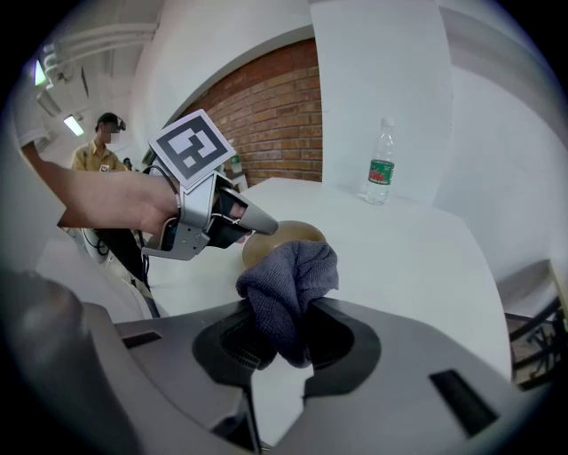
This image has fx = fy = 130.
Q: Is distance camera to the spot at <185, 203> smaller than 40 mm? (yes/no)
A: No
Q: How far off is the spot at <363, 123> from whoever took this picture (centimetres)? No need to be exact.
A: 31 cm
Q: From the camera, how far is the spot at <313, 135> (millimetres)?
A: 568 mm
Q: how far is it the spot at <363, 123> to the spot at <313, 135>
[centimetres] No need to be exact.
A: 30 cm
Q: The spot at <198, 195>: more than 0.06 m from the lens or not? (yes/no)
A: Yes
